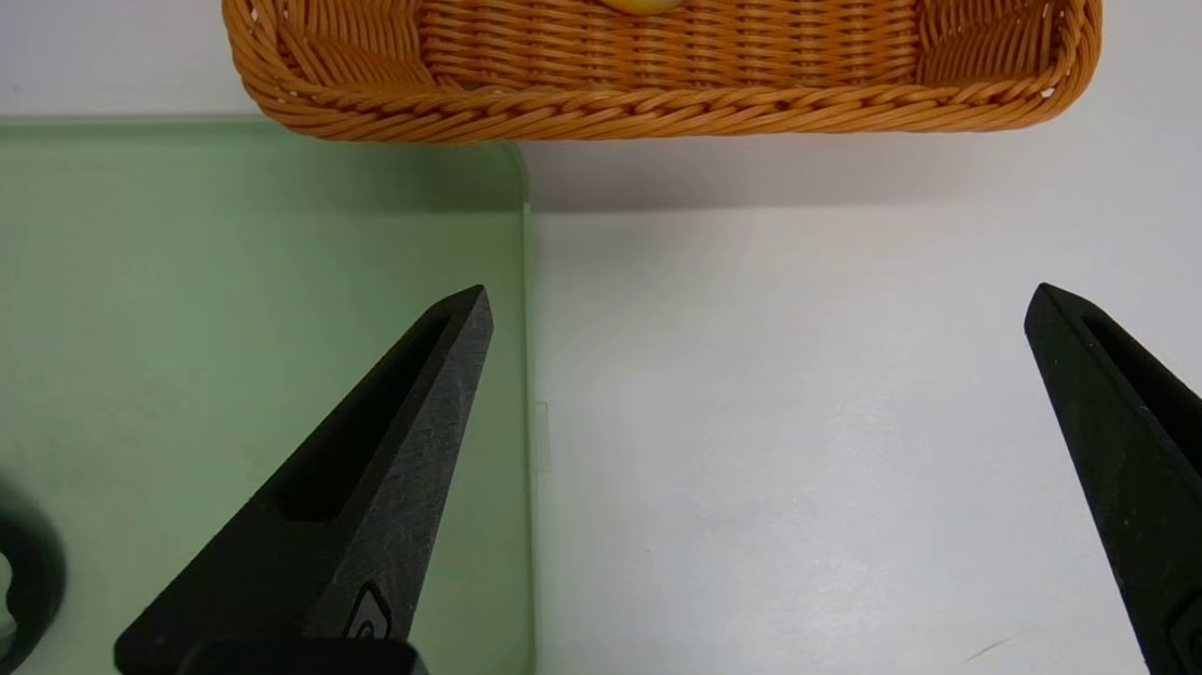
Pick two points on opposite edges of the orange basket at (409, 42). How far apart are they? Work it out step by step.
Actual size: about 29.0 cm
Opposite edges: (230, 43), (1099, 43)
Size in the image = 1099 - 230 = 869 px
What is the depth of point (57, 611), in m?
0.296
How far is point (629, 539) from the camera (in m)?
0.313
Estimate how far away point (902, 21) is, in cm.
31.3
